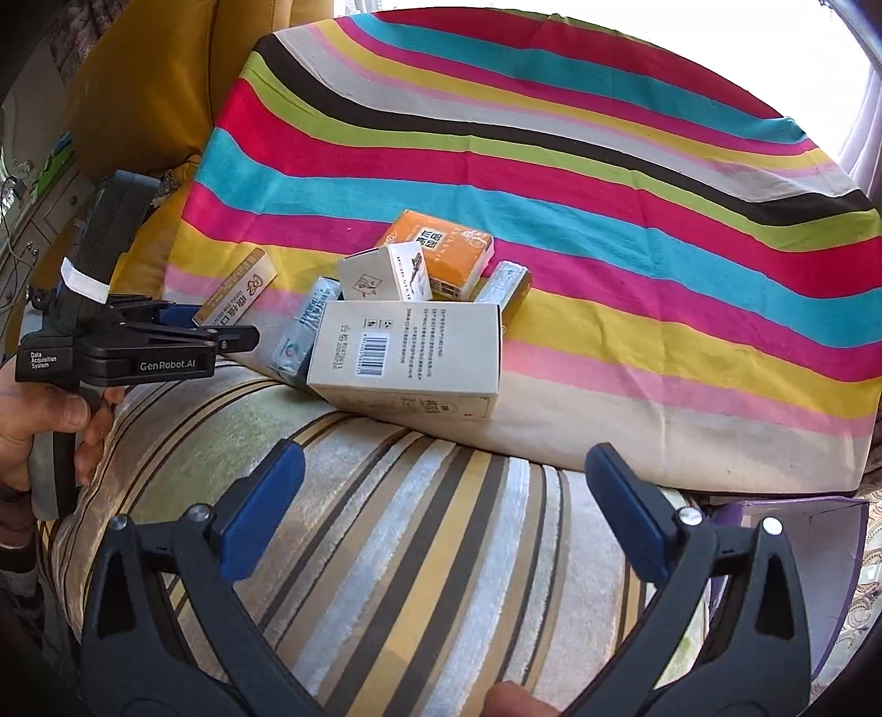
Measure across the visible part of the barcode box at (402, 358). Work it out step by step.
Actual size ≈ 9.5 cm
Edge pixels: (311, 355), (501, 362)
Size in pixels = √((501 - 311)² + (362 - 355)²) = 190 px
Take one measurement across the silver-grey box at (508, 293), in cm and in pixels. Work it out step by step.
Actual size ≈ 2.6 cm
Edge pixels: (487, 280), (521, 302)
Size in pixels = √((521 - 487)² + (302 - 280)²) = 40 px
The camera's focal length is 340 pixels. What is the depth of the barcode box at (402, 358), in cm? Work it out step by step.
Distance from the camera = focal length × actual size / size in pixels = 340 × 9.5 / 190 = 17.0 cm
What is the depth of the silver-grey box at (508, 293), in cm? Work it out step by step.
Distance from the camera = focal length × actual size / size in pixels = 340 × 2.6 / 40 = 22.1 cm
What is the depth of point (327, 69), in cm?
33.7
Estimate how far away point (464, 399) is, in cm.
15.8
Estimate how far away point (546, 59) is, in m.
0.385
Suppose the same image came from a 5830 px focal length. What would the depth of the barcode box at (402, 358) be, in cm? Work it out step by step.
Distance from the camera = focal length × actual size / size in pixels = 5830 × 9.5 / 190 = 291.5 cm
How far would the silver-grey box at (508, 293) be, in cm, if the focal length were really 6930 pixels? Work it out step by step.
Distance from the camera = focal length × actual size / size in pixels = 6930 × 2.6 / 40 = 450.4 cm
